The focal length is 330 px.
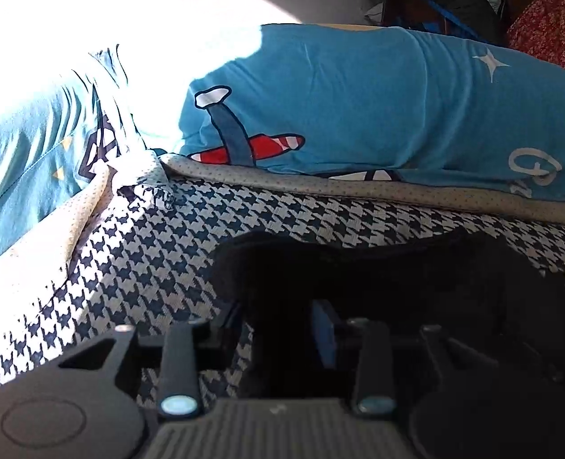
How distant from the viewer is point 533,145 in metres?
0.299

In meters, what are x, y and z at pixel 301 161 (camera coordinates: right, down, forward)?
(0.023, -0.079, 0.383)

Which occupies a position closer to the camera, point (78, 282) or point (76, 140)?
point (78, 282)

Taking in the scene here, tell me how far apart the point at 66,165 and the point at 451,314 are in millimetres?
425

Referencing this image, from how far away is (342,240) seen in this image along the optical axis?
298mm

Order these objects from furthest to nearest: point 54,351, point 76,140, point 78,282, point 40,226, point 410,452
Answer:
point 76,140, point 40,226, point 78,282, point 54,351, point 410,452

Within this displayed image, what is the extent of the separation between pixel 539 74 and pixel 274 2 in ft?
2.753

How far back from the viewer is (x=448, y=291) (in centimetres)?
19.4

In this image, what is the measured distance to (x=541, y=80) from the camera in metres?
0.270

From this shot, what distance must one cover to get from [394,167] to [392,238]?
0.106m

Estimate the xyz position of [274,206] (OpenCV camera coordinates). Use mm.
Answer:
(-8, -24, 337)

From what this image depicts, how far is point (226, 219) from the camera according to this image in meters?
0.324

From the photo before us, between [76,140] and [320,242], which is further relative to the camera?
[76,140]

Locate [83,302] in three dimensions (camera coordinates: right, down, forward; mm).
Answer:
(-169, 62, 243)

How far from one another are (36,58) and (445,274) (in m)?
0.679

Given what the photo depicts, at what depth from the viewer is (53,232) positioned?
287mm

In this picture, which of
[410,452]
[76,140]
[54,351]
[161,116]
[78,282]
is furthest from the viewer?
[161,116]

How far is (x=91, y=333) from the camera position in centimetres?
22.1

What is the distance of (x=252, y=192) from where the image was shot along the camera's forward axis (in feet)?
1.182

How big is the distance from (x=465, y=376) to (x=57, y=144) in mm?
428

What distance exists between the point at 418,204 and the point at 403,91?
0.406 feet

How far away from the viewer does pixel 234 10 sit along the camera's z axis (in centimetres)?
75.6

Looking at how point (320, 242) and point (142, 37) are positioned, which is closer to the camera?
point (320, 242)
